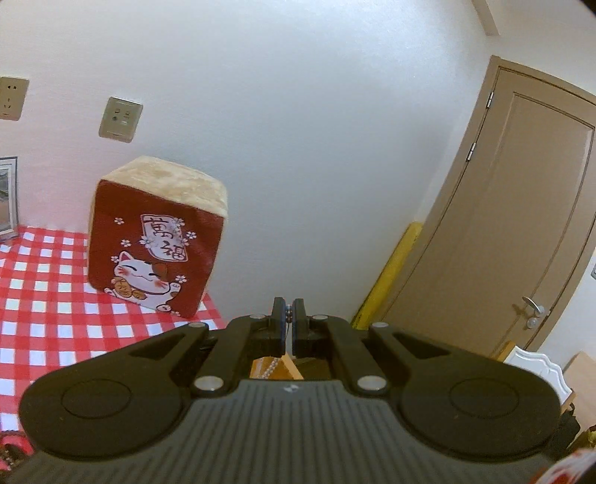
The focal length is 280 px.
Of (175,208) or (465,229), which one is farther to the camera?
(465,229)

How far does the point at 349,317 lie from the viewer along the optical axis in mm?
1529

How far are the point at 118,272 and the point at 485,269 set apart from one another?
4.607 ft

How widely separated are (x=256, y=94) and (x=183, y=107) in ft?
0.611

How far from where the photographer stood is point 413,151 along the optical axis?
1092mm

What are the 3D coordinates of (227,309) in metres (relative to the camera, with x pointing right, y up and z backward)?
(-0.225, -0.267, -0.954)

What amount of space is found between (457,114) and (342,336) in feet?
5.004

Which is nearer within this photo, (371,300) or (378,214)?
(378,214)

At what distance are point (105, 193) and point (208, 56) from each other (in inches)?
15.14

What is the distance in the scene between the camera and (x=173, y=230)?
41.0 cm

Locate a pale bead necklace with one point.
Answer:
(288,311)

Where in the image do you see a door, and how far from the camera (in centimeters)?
(503,223), 102.9 centimeters

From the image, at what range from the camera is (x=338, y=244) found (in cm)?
111.1

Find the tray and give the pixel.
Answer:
[274, 368]

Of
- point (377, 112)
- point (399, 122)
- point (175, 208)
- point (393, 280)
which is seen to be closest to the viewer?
point (175, 208)

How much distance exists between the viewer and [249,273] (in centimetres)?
92.2

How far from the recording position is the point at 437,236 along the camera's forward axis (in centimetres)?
128.5

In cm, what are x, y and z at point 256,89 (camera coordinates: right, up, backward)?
(-8.4, 36.4, -61.8)

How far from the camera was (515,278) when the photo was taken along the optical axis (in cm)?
95.8

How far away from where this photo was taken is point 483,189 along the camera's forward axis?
1112 millimetres
